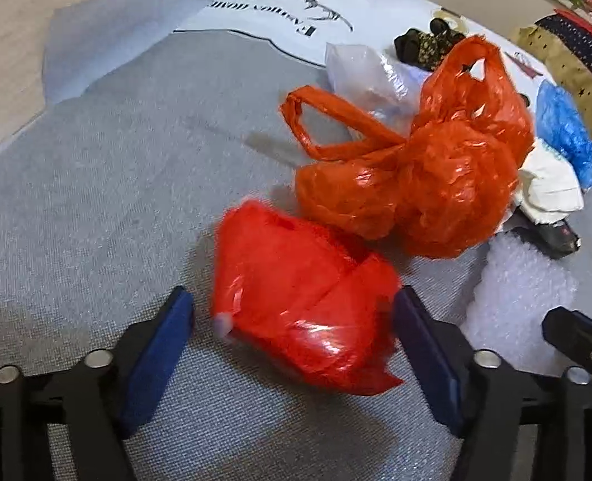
In this picture, how far from the camera is the spot at (444, 114), in millimetres?
~150 mm
which is nearer, the spot at (187, 191) or the spot at (421, 183)
The spot at (421, 183)
Who is nearer to the camera, the spot at (512, 84) or the spot at (375, 446)?
The spot at (375, 446)
Work out how far the spot at (393, 152) is from the camera's viewpoint. Report lengths in millimetres.
~148 mm
What is the depth value of the spot at (183, 133), in millimetres?
~183 mm
How far is the spot at (393, 152) from the spot at (512, 84), in millimetres?
~82 mm
